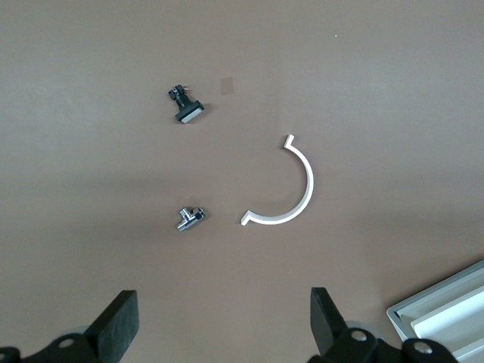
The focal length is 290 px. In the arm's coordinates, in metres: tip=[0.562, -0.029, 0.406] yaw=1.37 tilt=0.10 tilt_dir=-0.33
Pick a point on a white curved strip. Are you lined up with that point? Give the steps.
White curved strip: pixel (249, 215)
Going straight down, the gripper lands at: (241, 176)
Gap right in the picture ≈ 0.015 m
Gap up in the picture ≈ -0.077 m
Picture right, in the arm's axes = (cos(yaw), sin(yaw)) = (cos(1.37), sin(1.37)) = (0.199, 0.980)
Picture up, in the arm's axes = (-sin(yaw), cos(yaw)) = (-0.980, 0.199)
Move = gap right · picture right + gap up · picture up = 0.015 · (0.199, 0.980) + (-0.077) · (-0.980, 0.199) = (0.078, -0.001) m
Goal = tip + move = (0.562, -0.029) + (0.078, -0.001) = (0.640, -0.030) m
Length of the move = √(0.078² + (-0.001)²) = 0.078 m
Lined up (within 0.02 m)? 0.078 ≥ 0.02, so no
